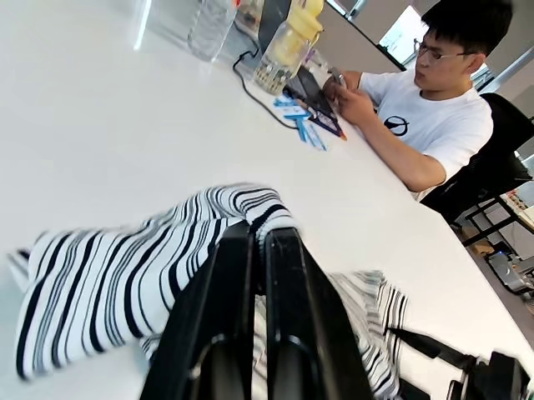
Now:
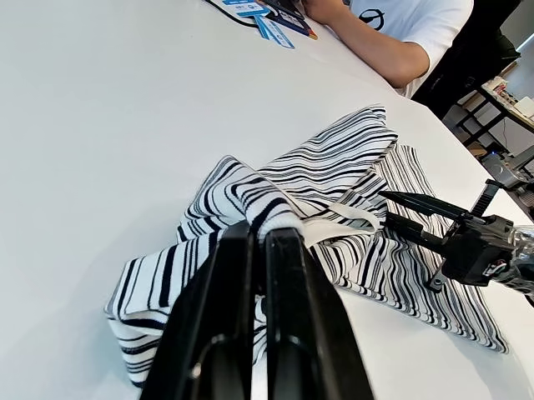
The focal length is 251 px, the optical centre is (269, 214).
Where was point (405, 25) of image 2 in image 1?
[427, 138]
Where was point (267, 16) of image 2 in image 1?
[308, 119]
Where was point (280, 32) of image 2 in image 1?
[316, 135]
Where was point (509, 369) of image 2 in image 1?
out of view
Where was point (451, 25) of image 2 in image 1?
[469, 147]
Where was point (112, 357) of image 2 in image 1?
out of view
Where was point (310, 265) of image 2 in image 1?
on the gripper
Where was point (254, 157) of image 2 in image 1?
hidden
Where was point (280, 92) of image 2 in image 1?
[309, 196]
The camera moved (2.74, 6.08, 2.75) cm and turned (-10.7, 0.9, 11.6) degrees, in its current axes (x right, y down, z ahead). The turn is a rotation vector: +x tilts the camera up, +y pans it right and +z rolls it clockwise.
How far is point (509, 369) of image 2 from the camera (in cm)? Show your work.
In image 1: out of view, so can't triangulate
Depth by eye ≈ 26.5 cm
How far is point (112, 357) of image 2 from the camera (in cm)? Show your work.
In image 1: out of view, so can't triangulate
Depth by eye ≈ 12.6 cm
